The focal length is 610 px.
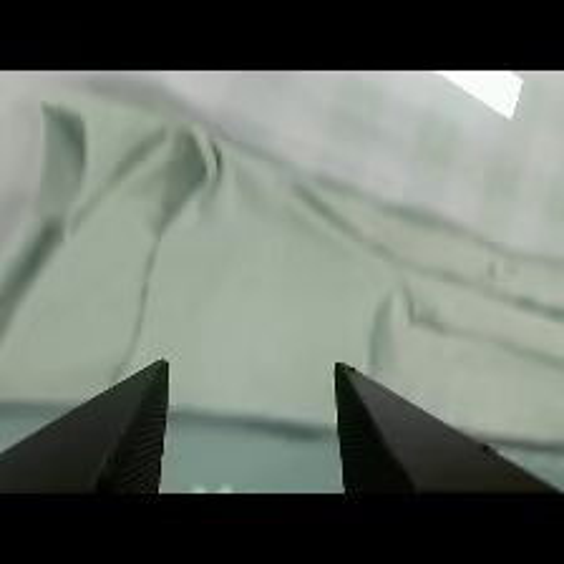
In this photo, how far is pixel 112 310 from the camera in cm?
34.5

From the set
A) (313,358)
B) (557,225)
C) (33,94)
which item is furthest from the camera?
(557,225)

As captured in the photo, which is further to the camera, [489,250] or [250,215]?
[489,250]

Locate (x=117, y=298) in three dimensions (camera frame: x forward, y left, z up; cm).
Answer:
(34.6, 8.3, -0.4)

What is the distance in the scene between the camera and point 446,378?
1.545 ft

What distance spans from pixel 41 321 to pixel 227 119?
0.163 m

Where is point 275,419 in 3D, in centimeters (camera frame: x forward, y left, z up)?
(39.8, -0.9, -8.4)

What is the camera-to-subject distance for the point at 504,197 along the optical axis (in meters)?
0.495

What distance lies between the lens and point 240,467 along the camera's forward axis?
38.7cm

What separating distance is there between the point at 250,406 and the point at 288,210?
0.427 ft

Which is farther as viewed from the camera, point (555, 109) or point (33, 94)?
point (555, 109)

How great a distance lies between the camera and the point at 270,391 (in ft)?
1.298

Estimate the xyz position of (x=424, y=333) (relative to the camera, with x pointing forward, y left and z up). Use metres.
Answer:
(0.459, -0.122, -0.032)

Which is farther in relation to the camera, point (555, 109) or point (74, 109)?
point (555, 109)

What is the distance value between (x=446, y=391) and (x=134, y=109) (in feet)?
1.017

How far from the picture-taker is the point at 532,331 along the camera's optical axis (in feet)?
1.698

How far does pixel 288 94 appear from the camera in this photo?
1.285ft

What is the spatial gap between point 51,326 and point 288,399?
6.29 inches

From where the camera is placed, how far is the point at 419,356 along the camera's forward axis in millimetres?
457

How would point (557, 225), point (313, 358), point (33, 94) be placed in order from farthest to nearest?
1. point (557, 225)
2. point (313, 358)
3. point (33, 94)

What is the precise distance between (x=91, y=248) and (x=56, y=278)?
0.084 feet

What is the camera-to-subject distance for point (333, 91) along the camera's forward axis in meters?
0.408

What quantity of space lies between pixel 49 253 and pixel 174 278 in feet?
0.240
